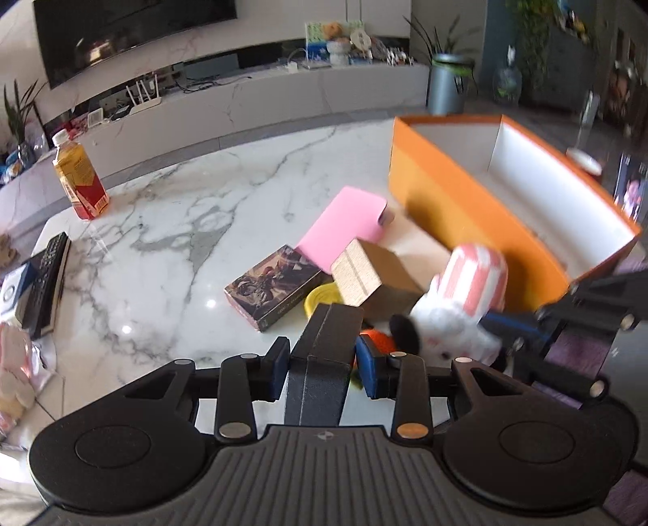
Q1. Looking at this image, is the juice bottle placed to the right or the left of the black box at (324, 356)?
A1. left

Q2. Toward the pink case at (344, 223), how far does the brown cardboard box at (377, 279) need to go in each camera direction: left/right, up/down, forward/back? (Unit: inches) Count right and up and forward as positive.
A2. (-0.8, 2.3, 3.4)

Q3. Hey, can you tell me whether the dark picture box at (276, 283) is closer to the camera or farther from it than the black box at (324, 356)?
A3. farther

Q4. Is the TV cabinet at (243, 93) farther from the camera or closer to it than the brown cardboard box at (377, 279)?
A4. farther

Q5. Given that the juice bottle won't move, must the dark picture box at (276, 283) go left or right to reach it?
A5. left

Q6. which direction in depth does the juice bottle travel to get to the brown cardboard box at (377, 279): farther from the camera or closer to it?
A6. closer

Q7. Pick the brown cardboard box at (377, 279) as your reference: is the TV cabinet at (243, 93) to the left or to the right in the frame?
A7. left

